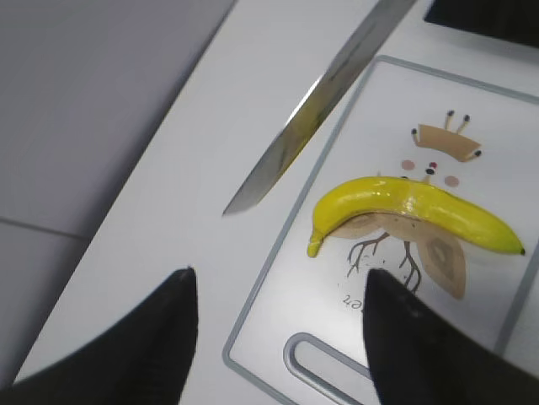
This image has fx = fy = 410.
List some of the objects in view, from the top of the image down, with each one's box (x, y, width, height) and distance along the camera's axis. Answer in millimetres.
- white cutting board: [224, 57, 315, 348]; 404 mm
- yellow banana: [307, 176, 218, 81]; 371 mm

